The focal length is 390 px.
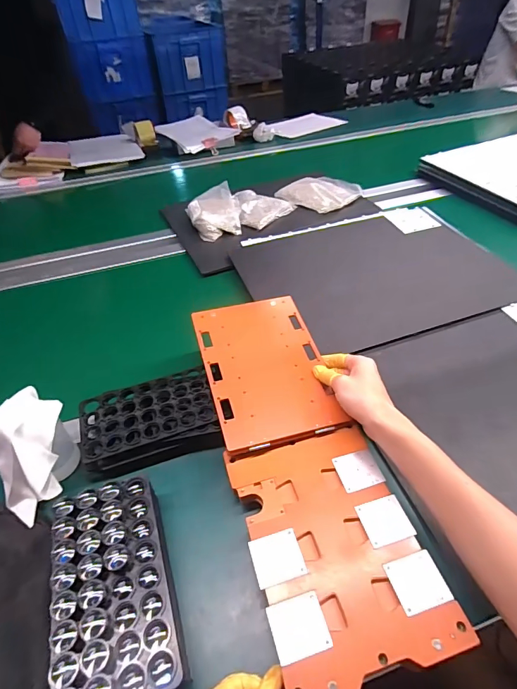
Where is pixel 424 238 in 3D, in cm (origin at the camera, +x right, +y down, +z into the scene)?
(34.7, -22.1, 82.4)

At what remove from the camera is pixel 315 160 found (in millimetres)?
2601

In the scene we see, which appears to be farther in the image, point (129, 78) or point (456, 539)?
point (129, 78)

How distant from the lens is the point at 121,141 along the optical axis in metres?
1.36

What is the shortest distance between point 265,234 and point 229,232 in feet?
0.27

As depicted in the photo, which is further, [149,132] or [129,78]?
[129,78]

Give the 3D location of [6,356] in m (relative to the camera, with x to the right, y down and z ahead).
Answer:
(-0.578, 0.027, 0.906)

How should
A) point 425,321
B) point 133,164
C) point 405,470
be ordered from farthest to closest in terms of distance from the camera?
point 133,164
point 425,321
point 405,470

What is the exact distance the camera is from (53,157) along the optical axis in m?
1.27

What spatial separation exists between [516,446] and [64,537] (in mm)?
520

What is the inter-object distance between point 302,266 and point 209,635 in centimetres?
62.5

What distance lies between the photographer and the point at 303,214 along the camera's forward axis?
0.94m

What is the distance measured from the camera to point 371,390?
459 millimetres

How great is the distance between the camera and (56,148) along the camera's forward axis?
4.317 feet

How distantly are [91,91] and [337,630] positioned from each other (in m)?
2.53

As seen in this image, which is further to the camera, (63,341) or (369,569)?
(63,341)

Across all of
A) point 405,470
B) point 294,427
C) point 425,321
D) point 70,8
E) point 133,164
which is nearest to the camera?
point 405,470

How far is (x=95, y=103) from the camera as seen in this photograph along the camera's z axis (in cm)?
213.6

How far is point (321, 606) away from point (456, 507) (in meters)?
0.16

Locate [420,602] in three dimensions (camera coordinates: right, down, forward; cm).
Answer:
(14.8, 23.6, 36.0)

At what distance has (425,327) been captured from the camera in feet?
2.19

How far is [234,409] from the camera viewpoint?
49.5cm

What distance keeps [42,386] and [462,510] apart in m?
0.94
